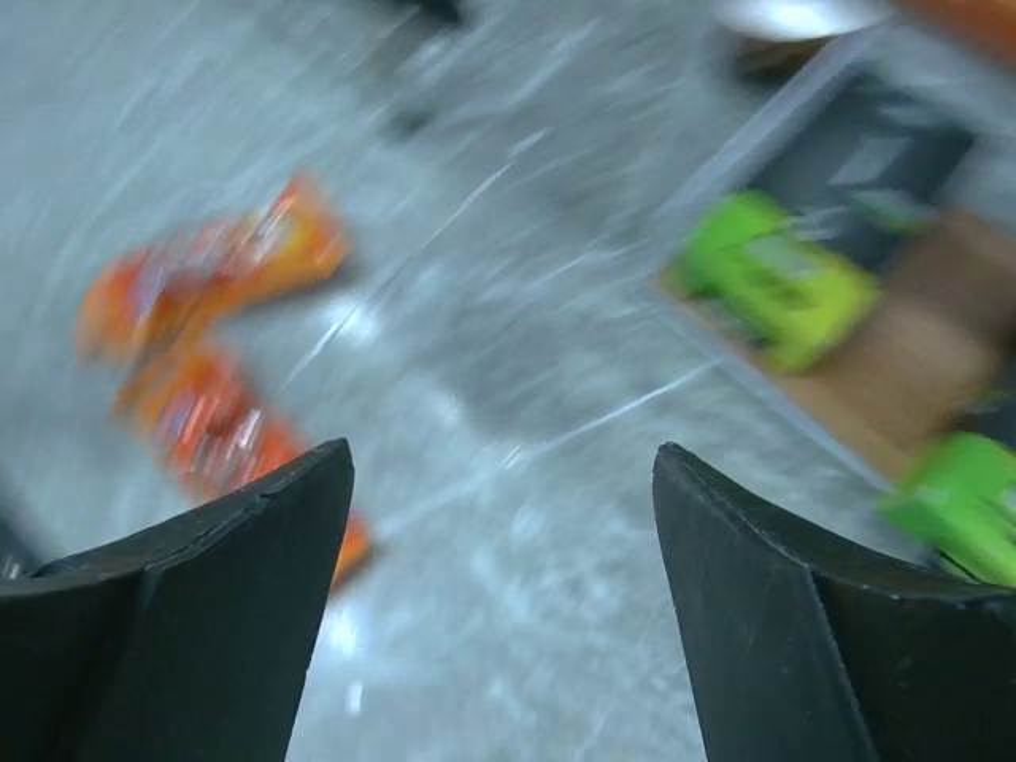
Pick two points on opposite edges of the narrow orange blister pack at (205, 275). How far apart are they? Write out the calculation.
Real size ≈ 5.9 cm
Edges: (185, 231), (223, 315)
Size in the image = sqrt((223 - 185)^2 + (315 - 231)^2) = 92 px
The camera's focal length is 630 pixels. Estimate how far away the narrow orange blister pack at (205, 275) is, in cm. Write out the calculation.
Depth = focal length * real size / size in the image = 630 * 5.9 / 92 = 40.4 cm
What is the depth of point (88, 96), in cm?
49.8
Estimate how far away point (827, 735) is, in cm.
6.9
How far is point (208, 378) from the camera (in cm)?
39.0
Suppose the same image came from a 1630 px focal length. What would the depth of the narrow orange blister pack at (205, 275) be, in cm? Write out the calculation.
Depth = focal length * real size / size in the image = 1630 * 5.9 / 92 = 104.5 cm
